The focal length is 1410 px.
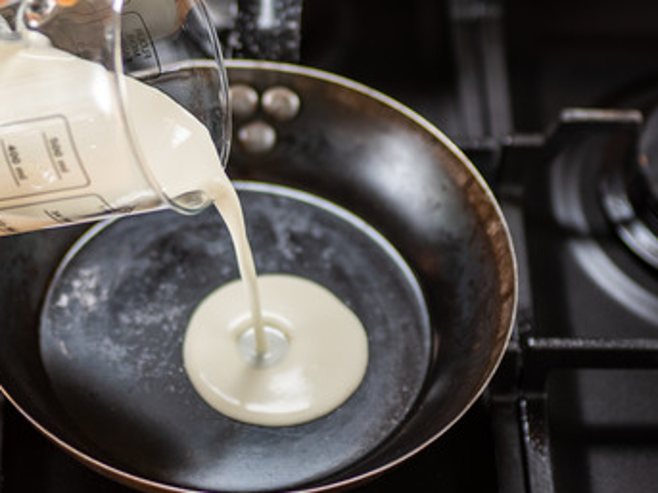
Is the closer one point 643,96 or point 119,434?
point 119,434

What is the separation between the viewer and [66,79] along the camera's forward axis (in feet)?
2.11

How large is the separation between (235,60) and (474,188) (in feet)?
0.53

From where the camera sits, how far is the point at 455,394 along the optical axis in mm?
762

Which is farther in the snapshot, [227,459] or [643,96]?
[643,96]

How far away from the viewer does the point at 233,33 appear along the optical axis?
2.79 ft

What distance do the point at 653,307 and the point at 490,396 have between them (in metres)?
0.13

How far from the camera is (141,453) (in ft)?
2.55

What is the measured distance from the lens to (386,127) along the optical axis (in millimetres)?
868

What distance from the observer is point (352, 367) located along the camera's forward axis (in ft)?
2.70

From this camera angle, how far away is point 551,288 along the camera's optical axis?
873 millimetres

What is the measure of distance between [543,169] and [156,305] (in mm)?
264

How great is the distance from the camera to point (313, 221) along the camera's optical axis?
0.89 metres

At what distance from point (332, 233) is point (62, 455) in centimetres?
22

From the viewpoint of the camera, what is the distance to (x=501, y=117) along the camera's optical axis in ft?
2.95

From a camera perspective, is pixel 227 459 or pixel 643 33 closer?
pixel 227 459

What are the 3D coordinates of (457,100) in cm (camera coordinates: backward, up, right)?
(-93, 10, 8)

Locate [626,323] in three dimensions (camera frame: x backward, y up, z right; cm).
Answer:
(-87, -5, 18)

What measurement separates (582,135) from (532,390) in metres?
0.16

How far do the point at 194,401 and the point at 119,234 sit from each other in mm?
131

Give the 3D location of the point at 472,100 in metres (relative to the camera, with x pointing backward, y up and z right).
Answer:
(-0.92, 0.09, 0.09)
